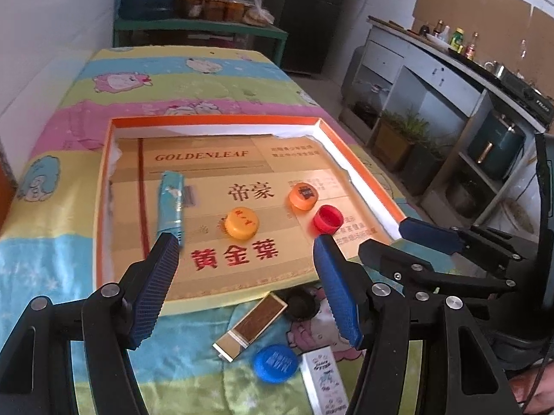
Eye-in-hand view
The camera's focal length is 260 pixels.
Operator: With the gripper opened to 6 cm, will the yellow cap at 242,223 fit between the fingers? Return JSON.
Robot: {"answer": true}
Operator: Find the true width of the orange cap at 303,197. Answer in centimeters. Return JSON.
Robot: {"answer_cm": 2.9}
Operator: Which of the red cap at 327,220 and the yellow cap at 242,223 is at the front, depth-wise? Return JSON.
Robot: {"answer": "yellow cap"}
Operator: Quick one: depth of the orange cap at 303,197 in centimeters? Return JSON.
Robot: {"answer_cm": 26.9}
